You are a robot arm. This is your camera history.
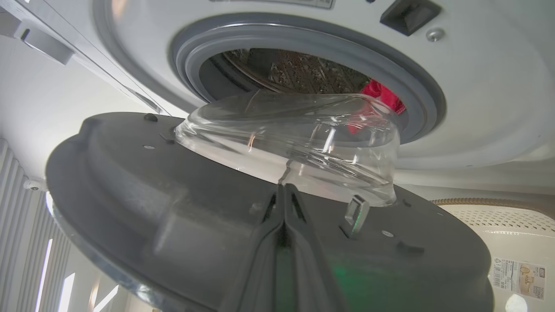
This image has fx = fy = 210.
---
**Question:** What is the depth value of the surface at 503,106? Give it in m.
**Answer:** About 0.141 m

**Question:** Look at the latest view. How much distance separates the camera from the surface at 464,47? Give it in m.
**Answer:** About 0.106 m

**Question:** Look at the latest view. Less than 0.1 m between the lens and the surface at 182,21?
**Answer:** No

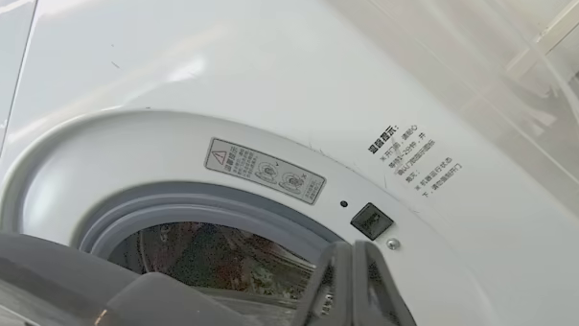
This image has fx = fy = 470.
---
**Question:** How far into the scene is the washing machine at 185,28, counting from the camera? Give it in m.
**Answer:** About 0.263 m

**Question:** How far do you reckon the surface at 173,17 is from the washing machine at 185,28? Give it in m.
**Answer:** About 0.008 m

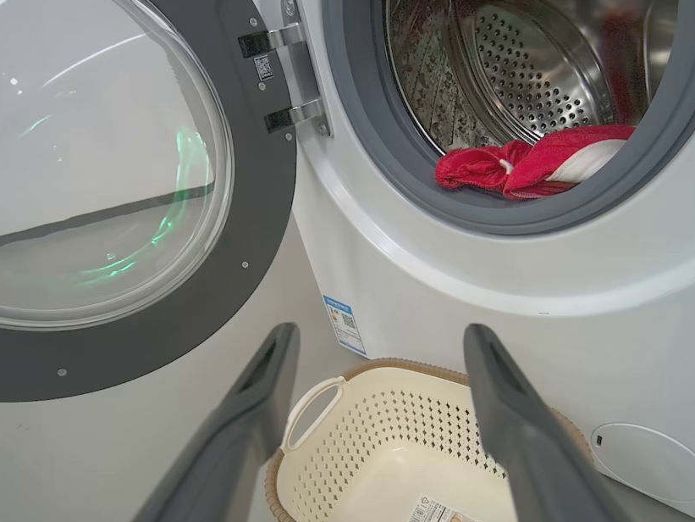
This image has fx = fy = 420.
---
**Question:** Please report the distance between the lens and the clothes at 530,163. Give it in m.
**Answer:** About 0.382 m

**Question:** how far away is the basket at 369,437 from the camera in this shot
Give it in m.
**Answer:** About 0.527 m

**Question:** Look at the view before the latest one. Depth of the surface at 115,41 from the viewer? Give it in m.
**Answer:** About 0.283 m

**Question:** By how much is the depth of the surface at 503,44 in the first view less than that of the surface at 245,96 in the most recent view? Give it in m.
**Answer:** 0.313 m

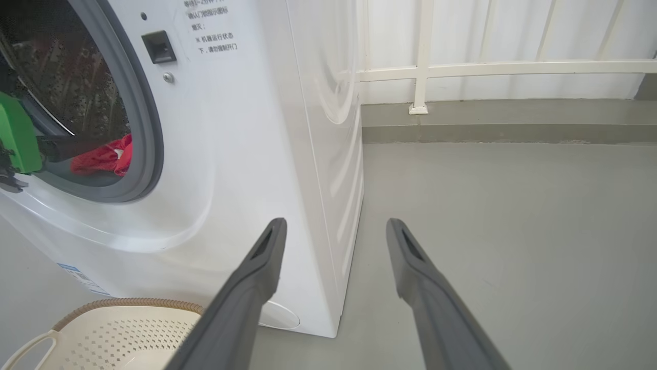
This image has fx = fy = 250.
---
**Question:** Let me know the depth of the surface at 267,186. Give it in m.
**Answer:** About 0.215 m

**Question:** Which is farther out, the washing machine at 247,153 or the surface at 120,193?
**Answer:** The surface at 120,193

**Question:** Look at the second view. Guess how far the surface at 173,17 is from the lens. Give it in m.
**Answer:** About 0.262 m

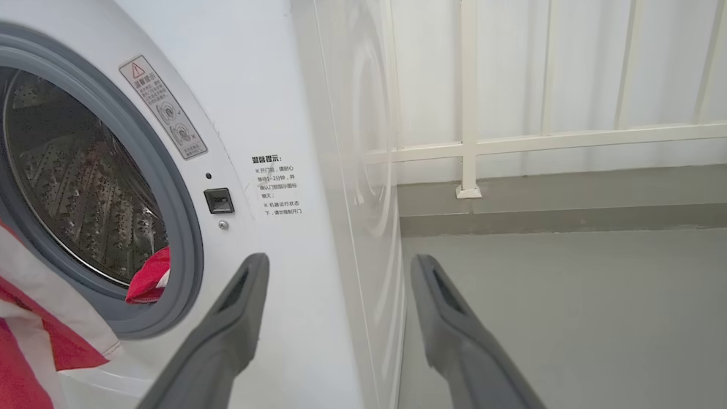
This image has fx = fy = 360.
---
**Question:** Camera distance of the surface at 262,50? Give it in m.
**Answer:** About 0.206 m

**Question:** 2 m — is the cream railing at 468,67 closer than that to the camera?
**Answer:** Yes

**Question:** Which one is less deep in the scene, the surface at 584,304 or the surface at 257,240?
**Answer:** The surface at 257,240

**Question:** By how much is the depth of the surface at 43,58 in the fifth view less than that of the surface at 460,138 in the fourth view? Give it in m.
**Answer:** 0.609 m

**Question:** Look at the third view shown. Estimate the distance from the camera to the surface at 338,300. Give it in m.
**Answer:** About 0.641 m

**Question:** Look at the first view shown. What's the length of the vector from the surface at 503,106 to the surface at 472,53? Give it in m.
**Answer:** About 0.069 m

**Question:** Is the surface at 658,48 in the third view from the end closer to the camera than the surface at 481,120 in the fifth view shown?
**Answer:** Yes

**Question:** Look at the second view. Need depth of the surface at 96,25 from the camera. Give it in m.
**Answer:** About 0.282 m

